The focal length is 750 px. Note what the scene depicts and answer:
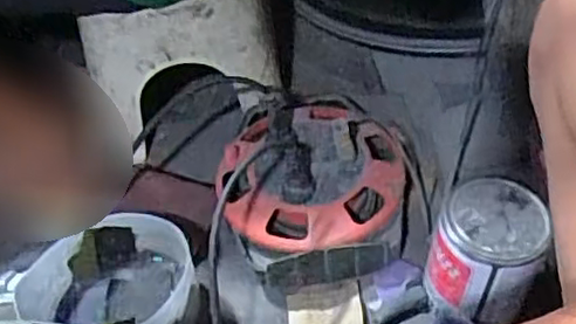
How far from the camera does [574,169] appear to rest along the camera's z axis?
505 mm

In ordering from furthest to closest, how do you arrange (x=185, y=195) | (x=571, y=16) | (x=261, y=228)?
(x=185, y=195)
(x=261, y=228)
(x=571, y=16)

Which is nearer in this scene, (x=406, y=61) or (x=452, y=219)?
(x=452, y=219)

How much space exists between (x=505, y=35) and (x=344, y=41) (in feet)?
1.155

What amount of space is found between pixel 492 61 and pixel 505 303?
0.240 m

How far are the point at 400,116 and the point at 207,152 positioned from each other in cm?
24.9

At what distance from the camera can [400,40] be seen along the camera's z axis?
1.014 m

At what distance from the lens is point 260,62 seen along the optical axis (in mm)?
865

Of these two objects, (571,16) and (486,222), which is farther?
(486,222)

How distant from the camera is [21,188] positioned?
44.91 inches

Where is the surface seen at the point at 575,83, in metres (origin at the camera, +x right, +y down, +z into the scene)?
(0.192, -0.052, 0.490)

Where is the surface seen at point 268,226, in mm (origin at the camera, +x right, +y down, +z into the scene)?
(-19, 65, 765)

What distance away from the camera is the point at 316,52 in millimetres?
1033

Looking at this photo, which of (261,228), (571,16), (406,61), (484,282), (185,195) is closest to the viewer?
(571,16)

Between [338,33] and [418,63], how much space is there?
122 millimetres

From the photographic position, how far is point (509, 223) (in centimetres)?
69.0

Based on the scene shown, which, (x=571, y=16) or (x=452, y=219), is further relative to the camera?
(x=452, y=219)

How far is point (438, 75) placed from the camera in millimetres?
991

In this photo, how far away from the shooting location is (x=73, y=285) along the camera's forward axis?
784 millimetres

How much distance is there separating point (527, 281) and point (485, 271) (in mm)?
51

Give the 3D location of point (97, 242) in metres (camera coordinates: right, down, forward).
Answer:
(-0.193, 0.081, 0.779)

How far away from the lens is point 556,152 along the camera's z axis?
519 mm
